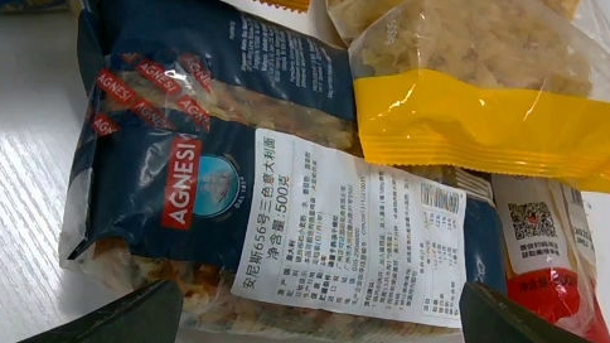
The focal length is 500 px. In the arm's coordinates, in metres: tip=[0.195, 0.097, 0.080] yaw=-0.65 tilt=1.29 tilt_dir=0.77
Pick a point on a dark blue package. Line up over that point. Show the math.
Dark blue package: pixel (213, 119)
Where the gripper would land: (295, 303)
Error right in the picture ≈ -0.036 m
Error up in the picture ≈ 0.053 m
Picture right, in the arm's axes = (cos(yaw), sin(yaw)) = (cos(-0.65), sin(-0.65)) = (0.796, -0.605)
Picture up, in the arm's axes = (-sin(yaw), cos(yaw)) = (0.605, 0.796)
Move = error right × picture right + error up × picture up = -0.036 × (0.796, -0.605) + 0.053 × (0.605, 0.796) = (0.003, 0.064) m
Goal = tip + move = (0.195, 0.097) + (0.003, 0.064) = (0.198, 0.161) m
Length of the move = √(0.003² + 0.064²) = 0.064 m
Lined up before the move (within 0.02 m)? 0.064 ≥ 0.02, so no
